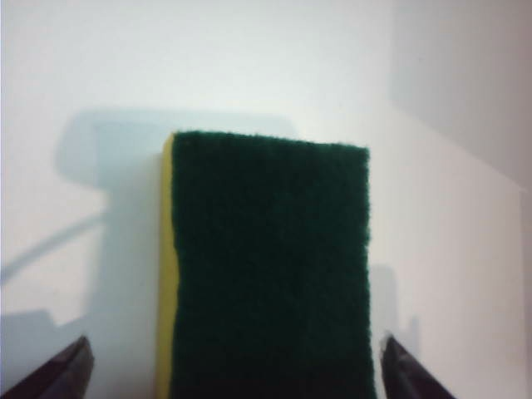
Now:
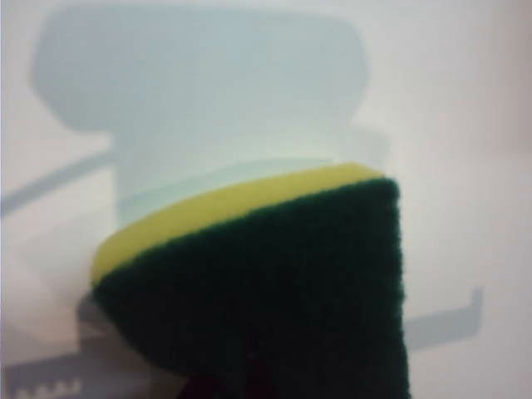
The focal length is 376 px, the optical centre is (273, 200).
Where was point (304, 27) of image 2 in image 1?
out of view
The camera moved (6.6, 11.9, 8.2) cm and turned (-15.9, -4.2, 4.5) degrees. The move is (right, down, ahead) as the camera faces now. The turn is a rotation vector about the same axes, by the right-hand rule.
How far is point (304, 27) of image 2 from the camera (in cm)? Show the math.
Same point in image 1: out of view, so can't triangulate
Estimated depth ≈ 10.4 cm
